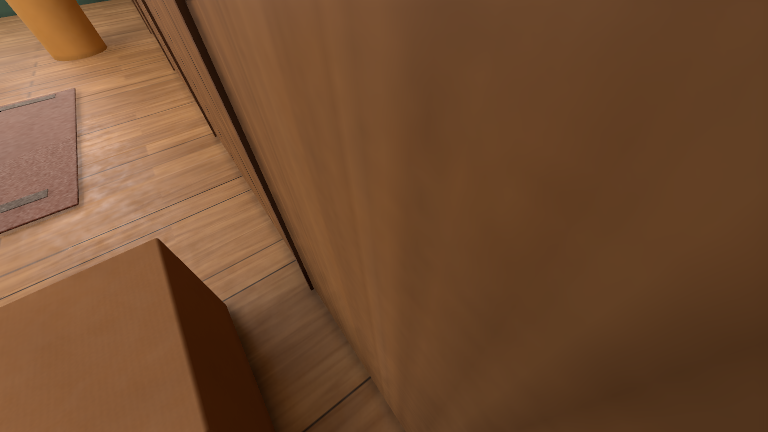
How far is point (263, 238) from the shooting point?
1225 mm

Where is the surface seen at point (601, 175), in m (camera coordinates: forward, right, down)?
(0.067, 0.050, -0.009)

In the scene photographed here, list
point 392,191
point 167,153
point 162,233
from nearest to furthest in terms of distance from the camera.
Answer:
point 392,191 < point 162,233 < point 167,153

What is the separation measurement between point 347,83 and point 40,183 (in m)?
2.215

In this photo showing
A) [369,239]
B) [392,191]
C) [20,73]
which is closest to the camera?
[392,191]

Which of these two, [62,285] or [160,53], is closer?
[62,285]

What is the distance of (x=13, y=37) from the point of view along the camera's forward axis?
3236mm

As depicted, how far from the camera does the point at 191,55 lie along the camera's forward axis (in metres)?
0.726

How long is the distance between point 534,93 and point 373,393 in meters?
0.939

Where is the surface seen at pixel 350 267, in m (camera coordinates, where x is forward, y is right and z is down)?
(0.351, -0.041, 0.062)

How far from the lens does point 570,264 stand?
0.086m

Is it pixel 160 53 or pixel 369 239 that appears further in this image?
pixel 160 53

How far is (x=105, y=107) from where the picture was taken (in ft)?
6.748

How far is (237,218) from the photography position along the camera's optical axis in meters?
1.306

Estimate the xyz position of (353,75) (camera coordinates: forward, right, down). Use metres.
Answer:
(0.136, -0.014, -0.066)

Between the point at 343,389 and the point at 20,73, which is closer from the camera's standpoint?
the point at 343,389

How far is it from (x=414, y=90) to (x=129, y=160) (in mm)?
2111

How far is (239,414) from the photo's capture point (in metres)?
0.612

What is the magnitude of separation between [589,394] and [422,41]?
0.137 metres

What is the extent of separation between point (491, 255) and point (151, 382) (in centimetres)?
66.2

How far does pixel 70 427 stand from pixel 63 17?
3705mm

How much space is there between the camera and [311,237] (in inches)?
19.82

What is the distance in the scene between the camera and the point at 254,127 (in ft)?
1.468
